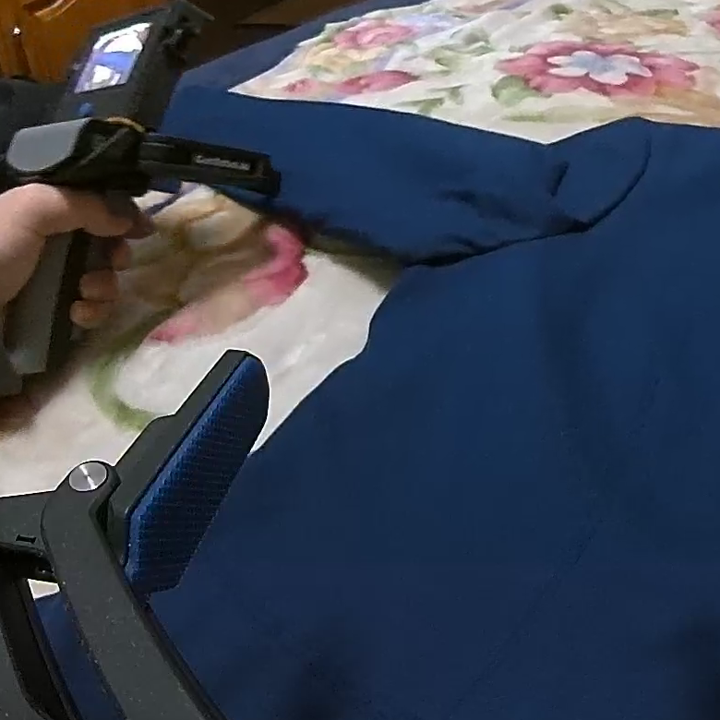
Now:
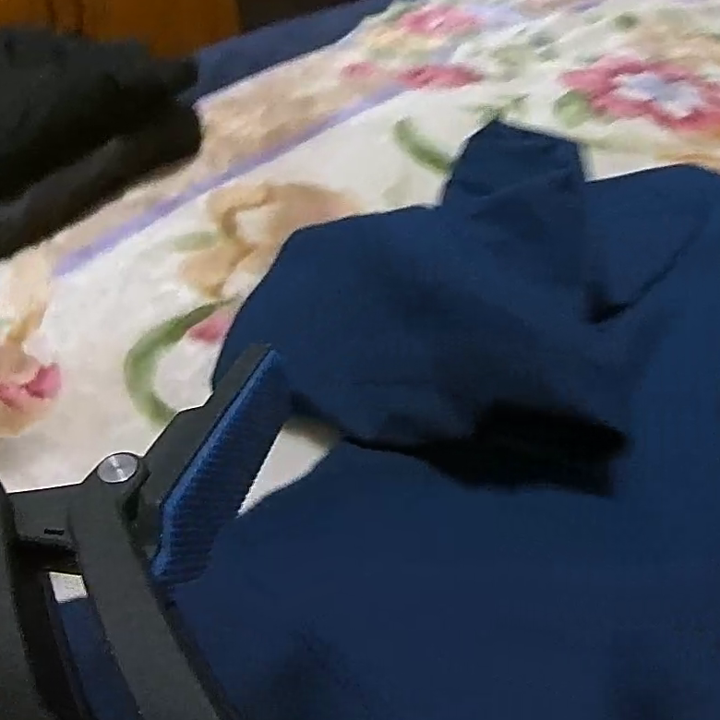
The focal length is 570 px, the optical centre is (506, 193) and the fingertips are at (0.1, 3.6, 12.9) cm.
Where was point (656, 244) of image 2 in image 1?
[603, 190]
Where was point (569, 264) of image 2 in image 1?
[517, 221]
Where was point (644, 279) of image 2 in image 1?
[595, 215]
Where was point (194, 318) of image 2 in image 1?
[151, 323]
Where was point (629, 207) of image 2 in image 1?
[573, 163]
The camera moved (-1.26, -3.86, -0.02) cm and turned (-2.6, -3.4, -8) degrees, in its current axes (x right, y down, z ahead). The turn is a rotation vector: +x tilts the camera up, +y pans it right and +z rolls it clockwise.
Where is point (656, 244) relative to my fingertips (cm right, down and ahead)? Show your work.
In image 1: (603, 190)
Lens distortion: small
Corrected for the turn = (603, 190) rotated by (2.6, 3.4, 8) degrees = (639, 180)
Shift in y = 180 - 244 = -64 px
Pixels from centre = 180 - 193 = -13 px
Depth = (focal length × move down - pixels from centre × move ahead) / shift = (570 × (-3.86) - (-13) × (-0.02)) / (-64) = (-2200.2 - 0.26) / (-64) = -2200.46 / (-64) = 34.4 cm
Right of the camera ≈ 9.4 cm
Down from the camera ≈ 3.2 cm
From the fingertips = (right, down, depth) - fingertips = (9.4, 3.2, 34.4) - (0.1, 3.6, 12.9) = (9.3, -0.4, 21.5) cm
If I closed now, would that point be between the fingertips? no
